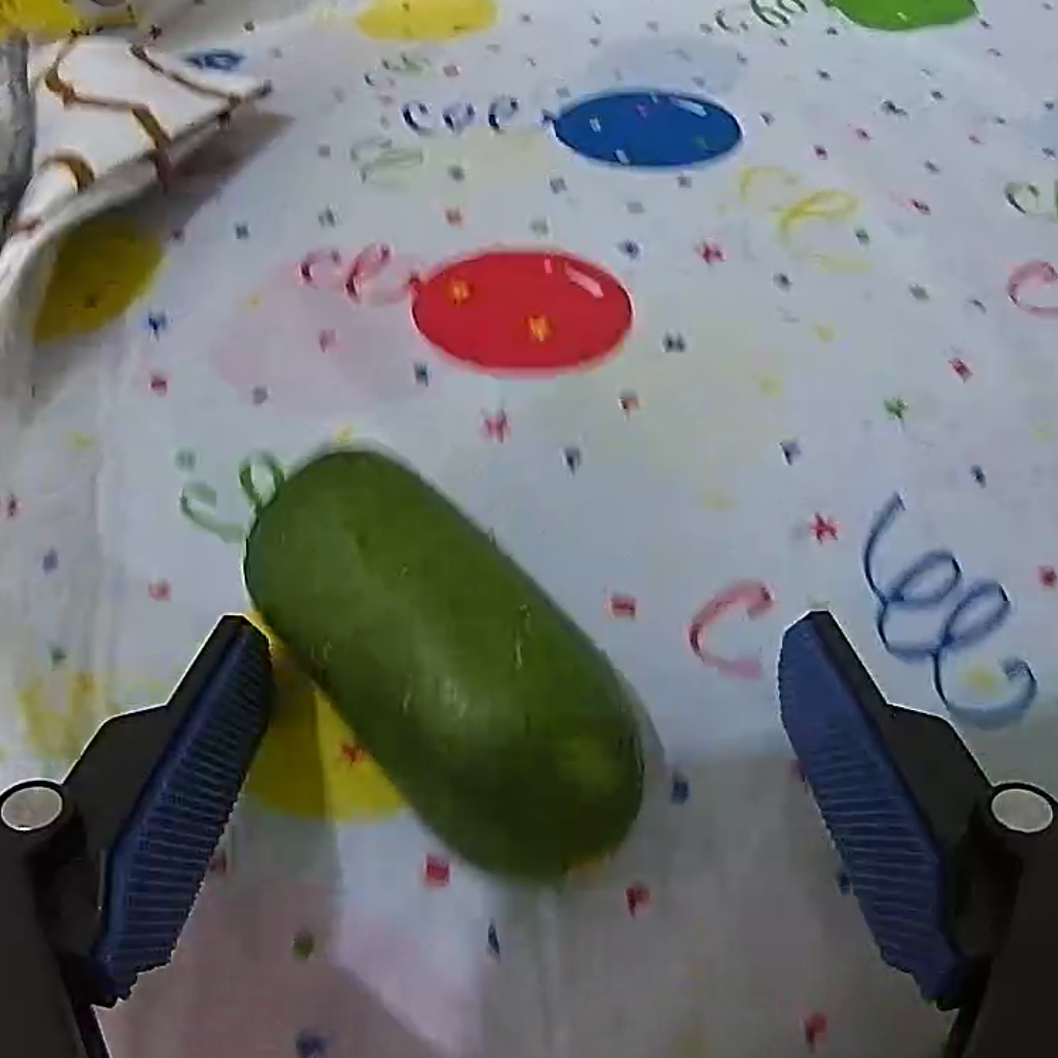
### If this image were shown on a transparent display and viewed from its back, is the patterned paper wrapper to the right or left of the green cucumber?
A. left B. right
B

### Moving straight at a fixed speed, which of the green cucumber or the patterned paper wrapper would take the camera fewer seconds to touch?
A. the green cucumber B. the patterned paper wrapper
A

### Raising the minimum range of a depth filter until one of the patterned paper wrapper or the green cucumber is dropped, which goes first?
A. the green cucumber B. the patterned paper wrapper
A

### Were the wrist camera rolled upside down about its lens axis, would the green cucumber show up to the left or right of the patterned paper wrapper?
A. right B. left
B

### If a waterline drawn on the image rose steadily from its bottom edge, which of the green cucumber or the patterned paper wrapper would it reach first?
A. the patterned paper wrapper B. the green cucumber
B

